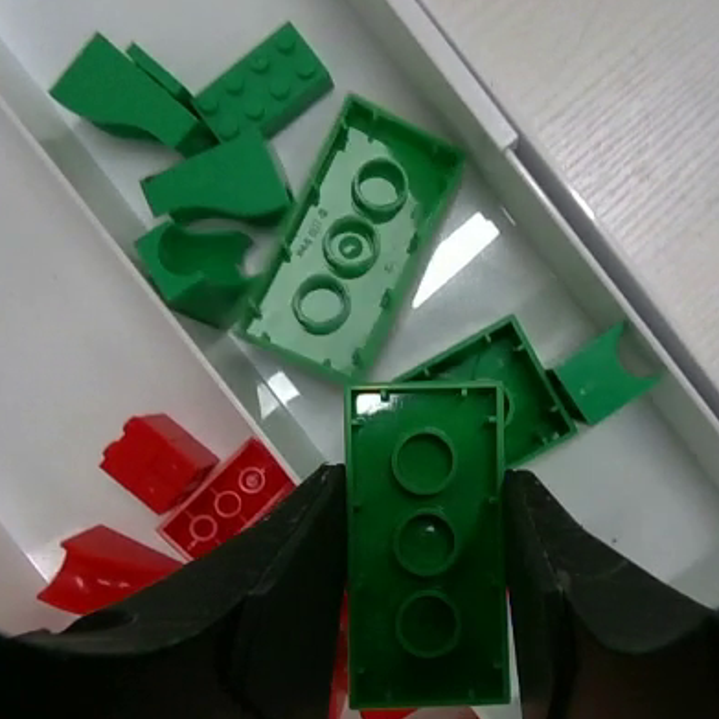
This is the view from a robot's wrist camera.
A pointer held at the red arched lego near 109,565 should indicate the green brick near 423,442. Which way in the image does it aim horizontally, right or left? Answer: right
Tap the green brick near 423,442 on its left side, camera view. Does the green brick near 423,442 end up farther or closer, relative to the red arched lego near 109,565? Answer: farther
